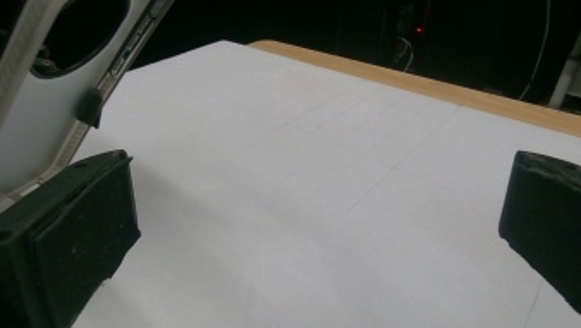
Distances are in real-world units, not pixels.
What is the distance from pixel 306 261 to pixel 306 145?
0.450ft

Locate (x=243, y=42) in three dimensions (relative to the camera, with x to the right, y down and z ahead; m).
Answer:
(-0.201, -0.518, 1.565)

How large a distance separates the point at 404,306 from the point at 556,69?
1646 mm

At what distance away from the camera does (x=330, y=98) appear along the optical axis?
430 mm

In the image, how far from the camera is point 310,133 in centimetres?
36.5

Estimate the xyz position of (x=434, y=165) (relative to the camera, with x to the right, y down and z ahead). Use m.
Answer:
(0.121, 0.001, 0.317)

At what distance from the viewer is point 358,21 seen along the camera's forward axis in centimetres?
149.7

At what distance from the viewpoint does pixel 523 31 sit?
1.507 m

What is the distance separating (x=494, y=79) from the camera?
1.674 meters

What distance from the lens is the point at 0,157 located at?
17.5 cm

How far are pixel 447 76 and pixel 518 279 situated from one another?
179.8 centimetres

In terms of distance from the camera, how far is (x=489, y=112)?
424 mm

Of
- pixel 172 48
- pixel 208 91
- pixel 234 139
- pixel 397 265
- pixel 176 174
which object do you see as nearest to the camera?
pixel 397 265

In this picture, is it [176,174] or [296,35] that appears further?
[296,35]

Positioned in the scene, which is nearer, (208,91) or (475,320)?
(475,320)

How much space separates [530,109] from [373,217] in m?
0.293

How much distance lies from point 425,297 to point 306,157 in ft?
0.513

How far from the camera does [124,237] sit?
84mm

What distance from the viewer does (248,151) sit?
13.37 inches

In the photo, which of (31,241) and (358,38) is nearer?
(31,241)

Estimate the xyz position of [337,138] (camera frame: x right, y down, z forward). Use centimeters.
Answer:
(4.5, -2.5, 35.6)

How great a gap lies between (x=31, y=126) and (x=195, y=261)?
0.119m

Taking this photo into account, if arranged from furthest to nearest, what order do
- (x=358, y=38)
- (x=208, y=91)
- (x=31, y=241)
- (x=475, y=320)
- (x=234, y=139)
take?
(x=358, y=38), (x=208, y=91), (x=234, y=139), (x=475, y=320), (x=31, y=241)
